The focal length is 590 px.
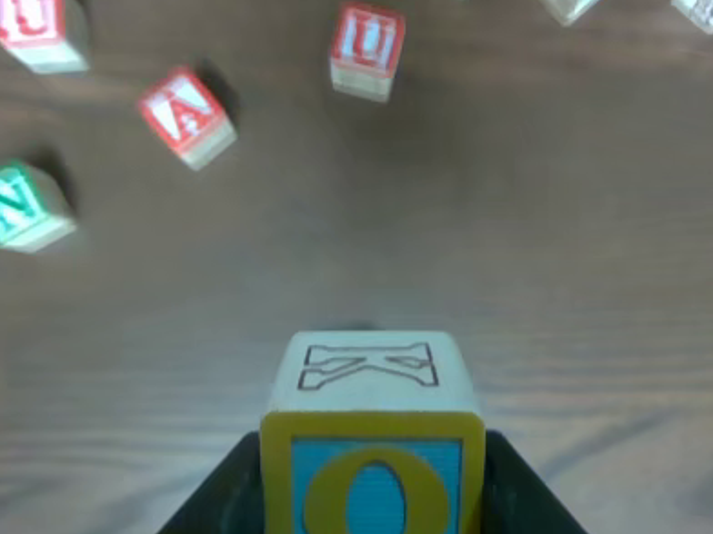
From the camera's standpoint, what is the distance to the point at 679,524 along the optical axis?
0.967 feet

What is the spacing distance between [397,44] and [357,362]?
0.724 ft

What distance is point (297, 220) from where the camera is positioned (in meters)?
0.302

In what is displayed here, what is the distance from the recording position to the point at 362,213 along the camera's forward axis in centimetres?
30.3

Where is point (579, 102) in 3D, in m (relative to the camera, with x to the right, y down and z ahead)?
(0.117, -0.087, 0.309)

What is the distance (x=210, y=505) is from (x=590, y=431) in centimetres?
26.9

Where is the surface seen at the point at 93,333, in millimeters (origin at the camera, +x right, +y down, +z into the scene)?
(-132, 33, 296)

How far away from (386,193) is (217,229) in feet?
0.289

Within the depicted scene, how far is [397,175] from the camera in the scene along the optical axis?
11.97 inches

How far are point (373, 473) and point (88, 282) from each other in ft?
0.859

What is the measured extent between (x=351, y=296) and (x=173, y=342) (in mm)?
92

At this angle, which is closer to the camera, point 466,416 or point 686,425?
point 466,416

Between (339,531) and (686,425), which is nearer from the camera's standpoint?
(339,531)

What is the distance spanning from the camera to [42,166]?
30.1cm

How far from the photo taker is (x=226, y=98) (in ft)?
1.001

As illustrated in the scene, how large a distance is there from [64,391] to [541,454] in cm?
24.0

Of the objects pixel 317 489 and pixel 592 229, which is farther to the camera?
pixel 592 229

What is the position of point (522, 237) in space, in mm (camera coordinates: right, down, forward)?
(86, -15, 304)

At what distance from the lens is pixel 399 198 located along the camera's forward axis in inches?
11.95

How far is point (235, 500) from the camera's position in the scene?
75 mm

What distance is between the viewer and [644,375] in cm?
30.0
